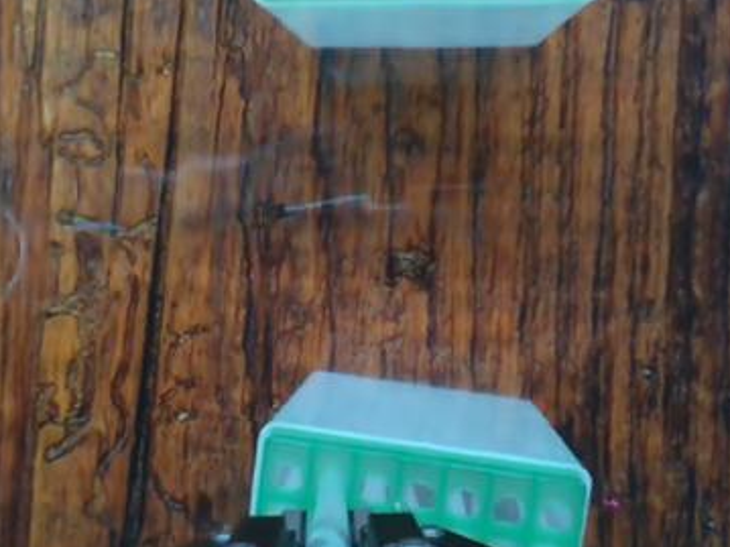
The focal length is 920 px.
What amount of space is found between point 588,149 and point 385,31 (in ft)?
0.407

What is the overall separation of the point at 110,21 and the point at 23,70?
52 mm

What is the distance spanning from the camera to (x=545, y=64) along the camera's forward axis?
1.499 ft

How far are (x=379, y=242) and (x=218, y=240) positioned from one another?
83mm

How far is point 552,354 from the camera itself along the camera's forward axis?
1.541 feet

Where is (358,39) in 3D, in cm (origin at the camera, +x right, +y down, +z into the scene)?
(-0.3, -10.9, 42.9)

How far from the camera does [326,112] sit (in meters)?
0.465

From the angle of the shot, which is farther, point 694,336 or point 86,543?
point 86,543

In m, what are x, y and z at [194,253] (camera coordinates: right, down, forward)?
(-0.089, -0.011, 0.475)

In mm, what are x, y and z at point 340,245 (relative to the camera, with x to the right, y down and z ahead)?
(-13, -15, 471)

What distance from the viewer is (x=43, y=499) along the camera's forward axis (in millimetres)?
493

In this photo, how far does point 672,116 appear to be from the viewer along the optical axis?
455 mm

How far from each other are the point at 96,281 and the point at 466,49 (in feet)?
0.737

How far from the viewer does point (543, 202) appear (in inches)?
18.24

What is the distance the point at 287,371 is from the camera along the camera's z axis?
18.86 inches

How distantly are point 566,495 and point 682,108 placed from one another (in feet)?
0.782

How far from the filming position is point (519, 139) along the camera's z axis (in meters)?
0.461

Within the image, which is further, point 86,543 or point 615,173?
point 86,543

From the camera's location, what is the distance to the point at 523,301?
0.468m

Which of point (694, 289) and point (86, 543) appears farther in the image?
point (86, 543)

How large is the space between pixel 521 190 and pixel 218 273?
0.528ft
